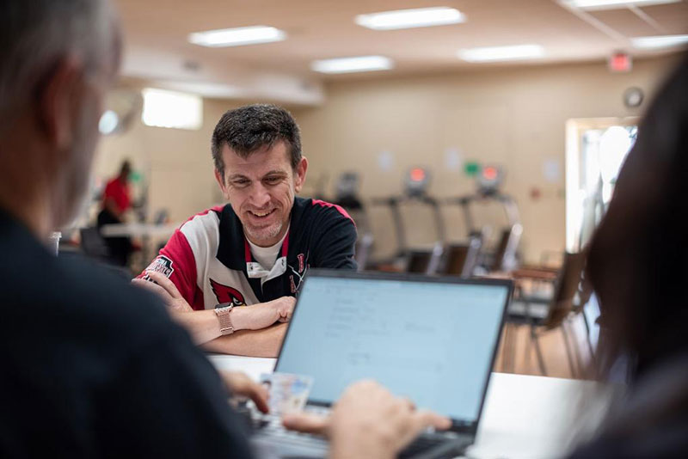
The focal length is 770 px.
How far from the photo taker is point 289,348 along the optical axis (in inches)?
50.4

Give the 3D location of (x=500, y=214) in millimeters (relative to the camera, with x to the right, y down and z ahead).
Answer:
(2351, -227, 11578)

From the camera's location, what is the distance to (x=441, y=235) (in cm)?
1196

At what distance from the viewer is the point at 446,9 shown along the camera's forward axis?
24.2 feet

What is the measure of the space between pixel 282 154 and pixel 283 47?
7.67m

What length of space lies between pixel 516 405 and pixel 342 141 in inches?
457

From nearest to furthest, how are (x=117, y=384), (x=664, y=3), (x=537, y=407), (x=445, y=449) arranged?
(x=117, y=384), (x=445, y=449), (x=537, y=407), (x=664, y=3)

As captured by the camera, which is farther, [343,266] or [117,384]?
[343,266]

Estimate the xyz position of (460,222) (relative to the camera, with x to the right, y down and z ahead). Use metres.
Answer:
(1.80, -0.11, 11.88)

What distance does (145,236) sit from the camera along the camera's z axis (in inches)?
412

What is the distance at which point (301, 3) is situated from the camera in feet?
22.8

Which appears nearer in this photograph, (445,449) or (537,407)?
(445,449)

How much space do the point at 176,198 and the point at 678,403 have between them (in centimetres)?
1154

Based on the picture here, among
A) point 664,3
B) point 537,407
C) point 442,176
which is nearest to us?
point 537,407

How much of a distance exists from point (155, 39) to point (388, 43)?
2725 millimetres

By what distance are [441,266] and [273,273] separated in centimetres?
382

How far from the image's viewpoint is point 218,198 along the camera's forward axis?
40.6ft

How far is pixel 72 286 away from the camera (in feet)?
2.04

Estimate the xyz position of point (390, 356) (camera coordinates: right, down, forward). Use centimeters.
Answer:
(7, 19, 116)

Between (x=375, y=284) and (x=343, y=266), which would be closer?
(x=375, y=284)

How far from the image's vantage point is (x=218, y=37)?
8781 millimetres

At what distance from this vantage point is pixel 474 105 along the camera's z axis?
1171cm

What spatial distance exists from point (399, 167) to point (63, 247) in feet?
23.7
